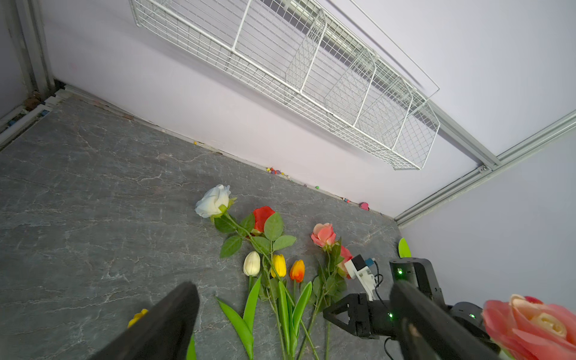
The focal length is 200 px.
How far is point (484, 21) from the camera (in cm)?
39.9
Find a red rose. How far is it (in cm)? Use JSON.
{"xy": [262, 213], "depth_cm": 47.2}
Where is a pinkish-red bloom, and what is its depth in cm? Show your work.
Position in the image: (322, 235)
Endpoints: (310, 236), (335, 234)
Size in the image = sqrt((335 - 310)^2 + (236 - 234)^2) = 25 px
Physical size: about 6.7 cm
Depth = focal length * physical size / size in the image = 200 * 6.7 / 25 = 53.6 cm
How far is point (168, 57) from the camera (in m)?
0.426
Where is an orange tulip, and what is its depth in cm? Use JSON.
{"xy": [298, 269], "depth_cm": 46.3}
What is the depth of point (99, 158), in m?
0.393
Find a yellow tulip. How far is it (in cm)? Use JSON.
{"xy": [279, 261], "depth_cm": 44.6}
